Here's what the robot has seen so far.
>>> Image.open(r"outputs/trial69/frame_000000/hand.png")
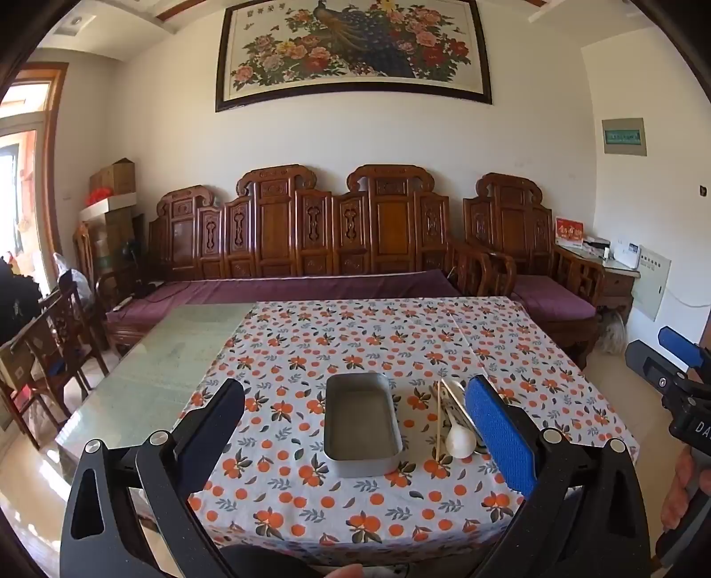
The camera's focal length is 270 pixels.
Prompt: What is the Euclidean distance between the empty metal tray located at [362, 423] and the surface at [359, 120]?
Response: 160.7 cm

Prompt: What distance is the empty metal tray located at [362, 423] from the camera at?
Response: 48.4 cm

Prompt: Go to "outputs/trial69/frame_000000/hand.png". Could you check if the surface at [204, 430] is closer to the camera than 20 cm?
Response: yes

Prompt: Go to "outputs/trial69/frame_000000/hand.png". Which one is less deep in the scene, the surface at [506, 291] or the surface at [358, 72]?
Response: the surface at [506, 291]

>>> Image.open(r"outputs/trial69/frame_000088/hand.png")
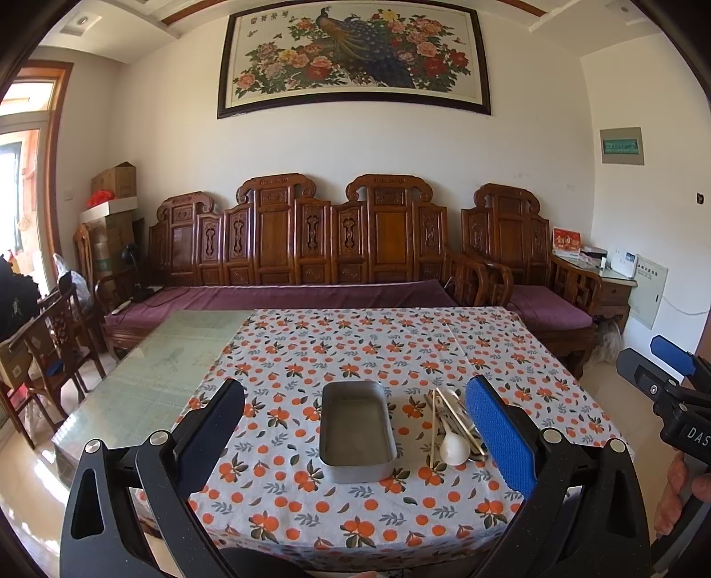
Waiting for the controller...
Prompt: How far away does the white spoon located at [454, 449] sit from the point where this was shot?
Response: 40.1 cm

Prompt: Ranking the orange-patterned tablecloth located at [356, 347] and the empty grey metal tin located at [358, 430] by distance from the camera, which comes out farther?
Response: the orange-patterned tablecloth

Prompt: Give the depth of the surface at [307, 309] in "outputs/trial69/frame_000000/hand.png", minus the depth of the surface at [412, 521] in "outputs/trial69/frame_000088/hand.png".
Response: 63.1 cm

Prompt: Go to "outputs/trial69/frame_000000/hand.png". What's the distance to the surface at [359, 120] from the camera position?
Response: 138.8 cm

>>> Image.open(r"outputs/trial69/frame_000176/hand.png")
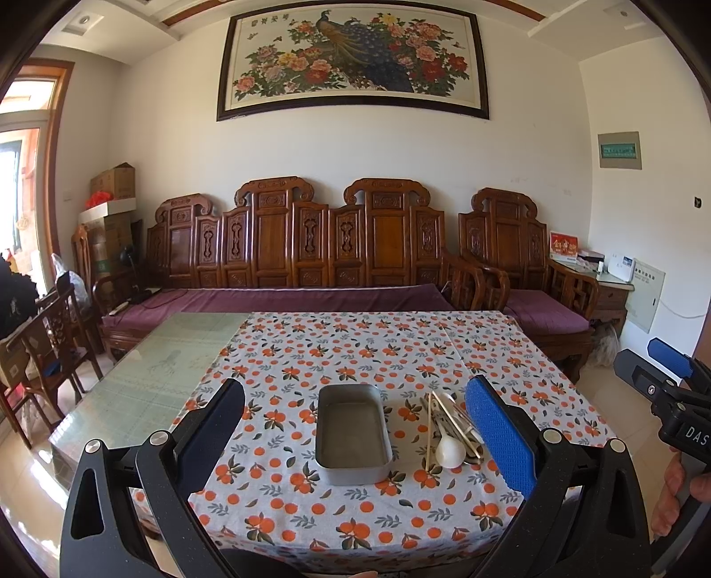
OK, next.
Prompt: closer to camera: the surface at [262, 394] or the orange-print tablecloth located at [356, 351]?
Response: the surface at [262, 394]

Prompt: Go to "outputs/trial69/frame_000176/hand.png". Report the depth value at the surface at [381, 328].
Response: 89.3 cm

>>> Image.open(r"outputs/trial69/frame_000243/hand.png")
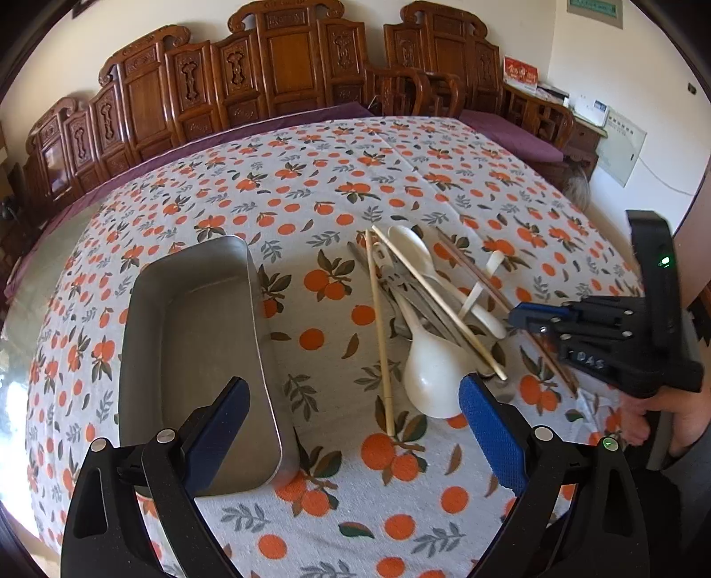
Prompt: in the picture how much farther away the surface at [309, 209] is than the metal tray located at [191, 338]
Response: 11.2 cm

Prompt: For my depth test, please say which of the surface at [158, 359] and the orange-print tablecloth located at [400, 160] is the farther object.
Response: the orange-print tablecloth located at [400, 160]

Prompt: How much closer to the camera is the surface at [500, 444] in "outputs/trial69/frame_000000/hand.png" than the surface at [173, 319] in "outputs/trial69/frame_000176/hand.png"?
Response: 86.3 cm

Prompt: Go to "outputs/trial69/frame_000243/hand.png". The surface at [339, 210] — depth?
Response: 32.9 cm

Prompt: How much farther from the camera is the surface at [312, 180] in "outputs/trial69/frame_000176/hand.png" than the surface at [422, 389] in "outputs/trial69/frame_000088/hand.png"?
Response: 96.3 cm

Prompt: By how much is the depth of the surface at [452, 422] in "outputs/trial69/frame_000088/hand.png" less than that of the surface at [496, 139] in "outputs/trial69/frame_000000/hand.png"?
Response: 89.1 cm

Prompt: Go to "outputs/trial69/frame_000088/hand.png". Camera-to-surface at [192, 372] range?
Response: 62.7 cm

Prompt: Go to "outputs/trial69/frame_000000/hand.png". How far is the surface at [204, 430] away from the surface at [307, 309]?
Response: 86.4 cm

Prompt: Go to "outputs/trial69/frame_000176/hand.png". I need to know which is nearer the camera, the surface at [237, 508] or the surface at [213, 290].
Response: the surface at [237, 508]

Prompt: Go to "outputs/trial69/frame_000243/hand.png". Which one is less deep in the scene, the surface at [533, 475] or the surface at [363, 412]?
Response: the surface at [533, 475]

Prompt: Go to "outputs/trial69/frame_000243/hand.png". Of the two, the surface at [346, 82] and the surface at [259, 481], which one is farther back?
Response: the surface at [346, 82]

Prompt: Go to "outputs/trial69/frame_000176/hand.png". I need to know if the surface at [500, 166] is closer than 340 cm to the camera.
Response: yes

